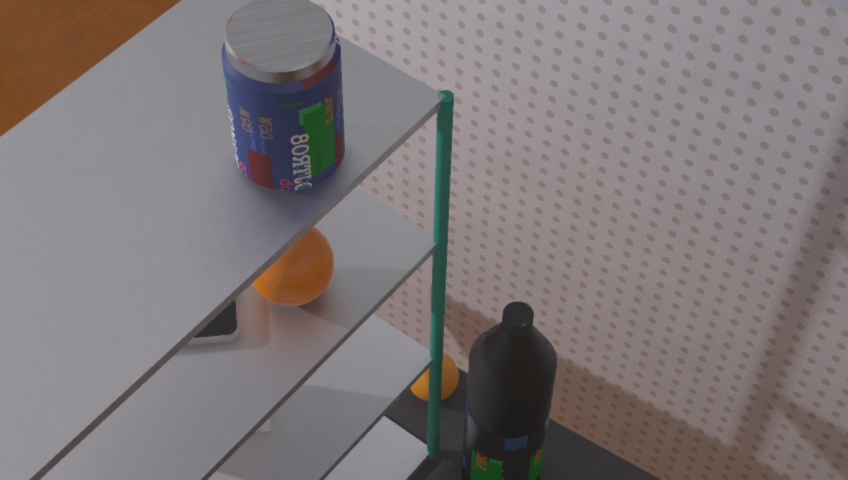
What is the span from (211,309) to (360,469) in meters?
0.607

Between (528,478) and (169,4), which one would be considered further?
(169,4)

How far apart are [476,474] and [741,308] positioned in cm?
43.4

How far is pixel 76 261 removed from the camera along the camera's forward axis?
1.083 metres

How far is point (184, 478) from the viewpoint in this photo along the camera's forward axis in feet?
3.887

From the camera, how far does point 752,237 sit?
5.535ft

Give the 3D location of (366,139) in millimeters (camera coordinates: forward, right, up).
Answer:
(1164, -46, 80)

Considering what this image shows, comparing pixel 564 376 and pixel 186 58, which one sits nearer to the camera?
pixel 186 58

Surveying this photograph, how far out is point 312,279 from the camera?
4.106ft

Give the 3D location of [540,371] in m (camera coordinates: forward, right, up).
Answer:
(1.421, 0.114, -0.128)

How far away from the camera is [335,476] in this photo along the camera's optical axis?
1.616 meters

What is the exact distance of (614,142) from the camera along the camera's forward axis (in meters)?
1.712

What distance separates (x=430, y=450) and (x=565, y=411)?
590mm

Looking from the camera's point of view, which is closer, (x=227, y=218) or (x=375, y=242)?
(x=227, y=218)

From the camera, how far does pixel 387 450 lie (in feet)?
5.374

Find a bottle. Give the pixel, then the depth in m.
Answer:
[508, 399], 1.426 m

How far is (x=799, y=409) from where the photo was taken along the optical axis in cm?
185.5

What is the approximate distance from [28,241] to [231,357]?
233 millimetres
